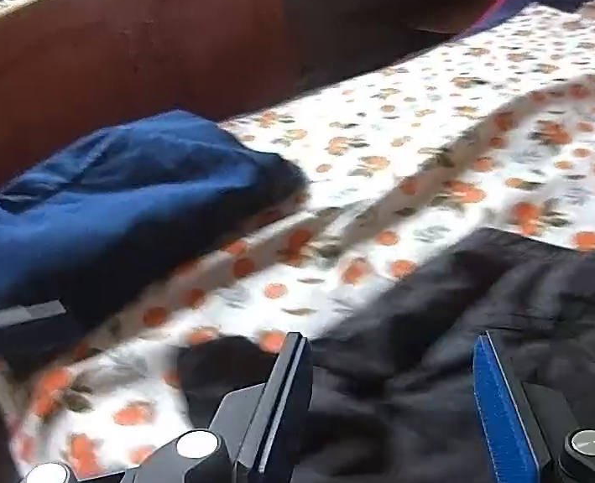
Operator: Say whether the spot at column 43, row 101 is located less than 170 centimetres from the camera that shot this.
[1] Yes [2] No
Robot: 1
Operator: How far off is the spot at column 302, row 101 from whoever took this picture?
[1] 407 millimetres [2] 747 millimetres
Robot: 2
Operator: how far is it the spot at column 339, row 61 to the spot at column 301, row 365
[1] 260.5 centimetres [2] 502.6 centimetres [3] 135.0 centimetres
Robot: 3
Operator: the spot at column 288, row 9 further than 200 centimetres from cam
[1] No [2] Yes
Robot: 1
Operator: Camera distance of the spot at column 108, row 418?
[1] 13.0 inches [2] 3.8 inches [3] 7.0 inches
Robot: 1
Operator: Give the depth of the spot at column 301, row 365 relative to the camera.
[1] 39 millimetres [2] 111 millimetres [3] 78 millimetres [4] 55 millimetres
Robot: 2
